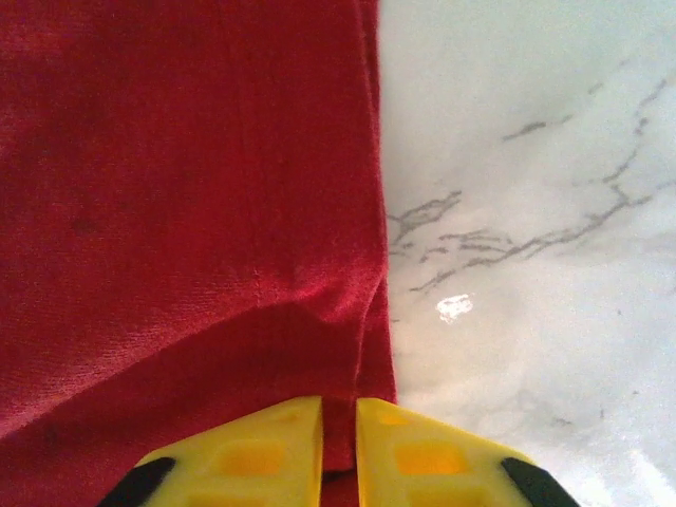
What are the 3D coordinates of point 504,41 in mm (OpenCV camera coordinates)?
(31, -41, 78)

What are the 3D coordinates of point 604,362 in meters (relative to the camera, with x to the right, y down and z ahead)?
(0.067, 0.027, 0.104)

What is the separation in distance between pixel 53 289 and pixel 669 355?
0.143 m

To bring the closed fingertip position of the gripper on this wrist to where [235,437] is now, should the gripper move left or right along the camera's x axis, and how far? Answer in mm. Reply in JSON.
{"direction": "left", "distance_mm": 18}

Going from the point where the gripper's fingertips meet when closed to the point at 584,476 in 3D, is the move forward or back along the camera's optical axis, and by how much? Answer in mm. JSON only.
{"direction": "forward", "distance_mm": 23}

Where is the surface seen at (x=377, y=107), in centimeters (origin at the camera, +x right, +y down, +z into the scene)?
(0.8, -2.8, 7.9)

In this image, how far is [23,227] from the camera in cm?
7.8

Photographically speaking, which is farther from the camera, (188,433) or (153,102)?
(188,433)

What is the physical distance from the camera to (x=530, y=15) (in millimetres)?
77

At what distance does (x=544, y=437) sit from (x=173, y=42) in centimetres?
12.6

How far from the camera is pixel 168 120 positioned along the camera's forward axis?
2.94 inches

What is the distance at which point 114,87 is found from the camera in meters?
0.073

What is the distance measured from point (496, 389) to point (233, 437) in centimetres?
6.6

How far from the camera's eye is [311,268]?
82 millimetres

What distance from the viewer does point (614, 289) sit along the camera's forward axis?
9.7cm

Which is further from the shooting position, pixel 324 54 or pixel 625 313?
pixel 625 313

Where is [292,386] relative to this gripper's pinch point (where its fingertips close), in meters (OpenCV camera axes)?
(-0.011, -0.007, 0.000)

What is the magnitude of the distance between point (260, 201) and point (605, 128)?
0.072 metres

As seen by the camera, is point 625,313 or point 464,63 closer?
point 464,63

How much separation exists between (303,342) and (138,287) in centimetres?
3.5

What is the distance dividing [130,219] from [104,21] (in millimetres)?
34

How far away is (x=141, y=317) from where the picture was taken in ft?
0.267

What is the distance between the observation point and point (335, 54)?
0.075 metres

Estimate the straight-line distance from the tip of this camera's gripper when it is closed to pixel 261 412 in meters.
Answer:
0.021

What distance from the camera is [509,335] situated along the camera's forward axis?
99 millimetres
